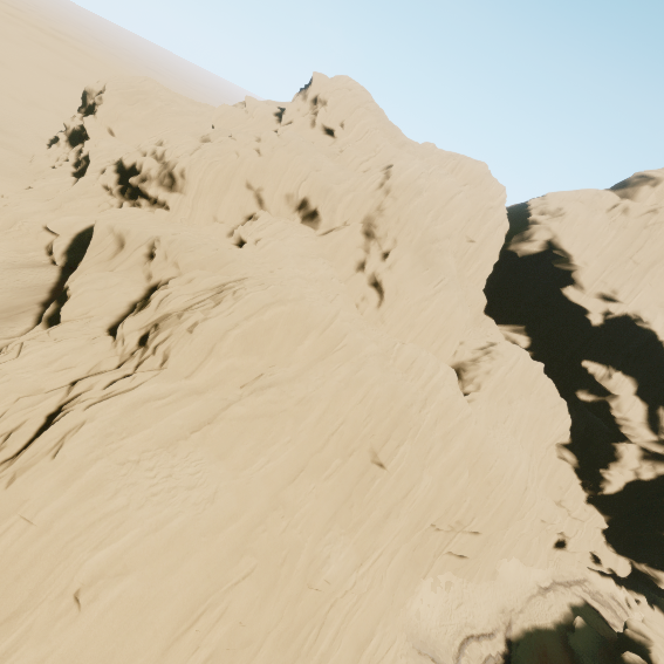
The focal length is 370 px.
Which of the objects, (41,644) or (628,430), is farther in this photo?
(628,430)

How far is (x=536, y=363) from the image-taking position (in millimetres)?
39604

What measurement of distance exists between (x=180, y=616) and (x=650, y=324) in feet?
154

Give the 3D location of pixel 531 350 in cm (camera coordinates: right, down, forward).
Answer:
(2381, 226, 4512)

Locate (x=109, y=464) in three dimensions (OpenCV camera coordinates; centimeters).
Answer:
(-787, 468, 1307)

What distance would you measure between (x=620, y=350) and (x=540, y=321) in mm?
8303

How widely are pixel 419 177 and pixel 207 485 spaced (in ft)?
103

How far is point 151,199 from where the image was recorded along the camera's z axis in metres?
34.7

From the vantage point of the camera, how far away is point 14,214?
1366 inches

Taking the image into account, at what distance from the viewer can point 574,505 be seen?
37.1m

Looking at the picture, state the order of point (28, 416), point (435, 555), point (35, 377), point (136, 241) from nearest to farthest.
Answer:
point (28, 416)
point (35, 377)
point (136, 241)
point (435, 555)

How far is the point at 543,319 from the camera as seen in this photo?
1787 inches

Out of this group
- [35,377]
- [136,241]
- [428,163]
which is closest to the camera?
[35,377]

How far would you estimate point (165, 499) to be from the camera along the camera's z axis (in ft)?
43.2

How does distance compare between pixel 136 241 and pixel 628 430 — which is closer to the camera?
pixel 136 241

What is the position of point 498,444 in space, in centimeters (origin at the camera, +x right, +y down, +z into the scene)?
(1343, 910, 3031)

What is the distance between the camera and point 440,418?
87.0ft

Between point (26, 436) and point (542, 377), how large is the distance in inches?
1705

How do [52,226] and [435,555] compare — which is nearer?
[435,555]

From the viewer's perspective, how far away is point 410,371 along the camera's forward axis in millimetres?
27990

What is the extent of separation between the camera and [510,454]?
30029 mm

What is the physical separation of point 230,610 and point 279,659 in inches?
314

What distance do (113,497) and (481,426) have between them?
88.5ft
